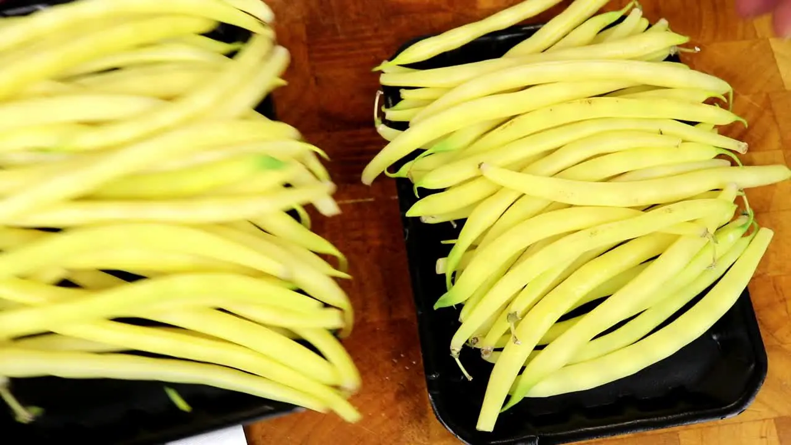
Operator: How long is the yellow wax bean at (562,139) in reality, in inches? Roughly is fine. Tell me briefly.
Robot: The longest visible dimension of the yellow wax bean at (562,139) is 5 in.
